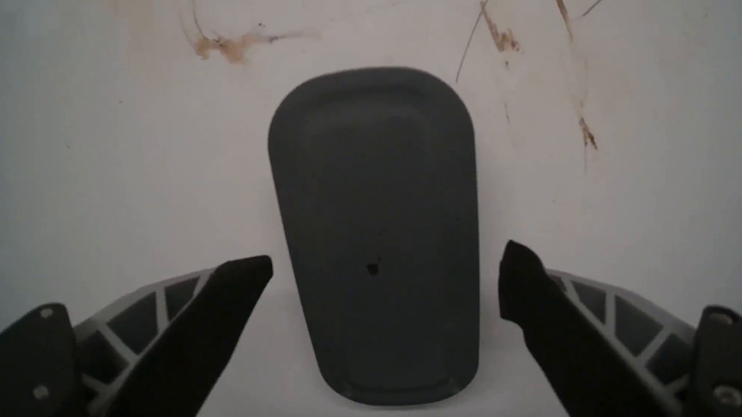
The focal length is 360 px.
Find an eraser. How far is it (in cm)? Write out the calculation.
Location: (374, 237)
Edges: (287, 246), (478, 229)
Apparent span = √((478 − 287)² + (246 − 229)²) = 192 px
Actual span ≈ 5.9 cm
Distance from the camera = focal length × actual span ÷ apparent span = 360 × 5.9 ÷ 192 = 11.1 cm
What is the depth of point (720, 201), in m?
0.125
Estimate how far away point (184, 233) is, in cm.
13.8
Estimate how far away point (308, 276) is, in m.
0.116
